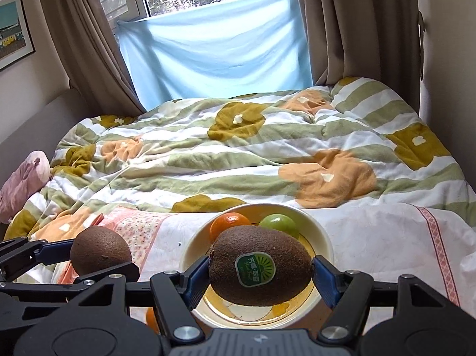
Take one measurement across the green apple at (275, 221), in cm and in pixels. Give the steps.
True span ≈ 4.7 cm
Endpoints: (264, 217), (297, 229)
Span in pixels = √((297 − 264)² + (229 − 217)²) = 35 px
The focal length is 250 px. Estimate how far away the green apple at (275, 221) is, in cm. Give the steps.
Depth = focal length × true span / span in pixels = 250 × 4.7 / 35 = 33.6 cm
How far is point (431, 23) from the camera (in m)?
0.749
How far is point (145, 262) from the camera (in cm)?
37.9
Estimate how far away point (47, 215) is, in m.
0.777
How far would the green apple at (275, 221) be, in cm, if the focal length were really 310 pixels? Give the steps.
Depth = focal length × true span / span in pixels = 310 × 4.7 / 35 = 41.6 cm
